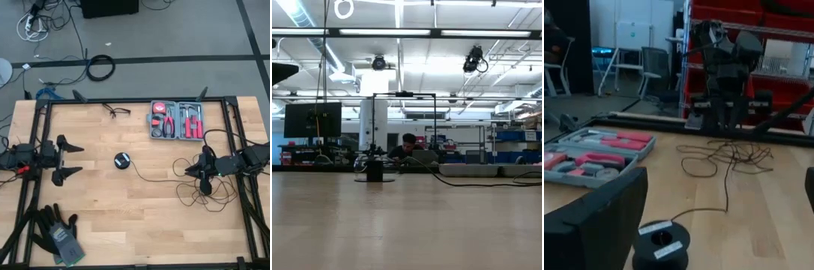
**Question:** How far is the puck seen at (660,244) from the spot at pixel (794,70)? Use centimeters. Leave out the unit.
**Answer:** 238

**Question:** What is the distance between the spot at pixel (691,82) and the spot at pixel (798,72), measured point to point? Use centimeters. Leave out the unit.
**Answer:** 107

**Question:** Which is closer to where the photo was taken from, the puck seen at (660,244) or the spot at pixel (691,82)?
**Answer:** puck seen at (660,244)

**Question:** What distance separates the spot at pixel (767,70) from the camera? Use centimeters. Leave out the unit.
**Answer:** 215

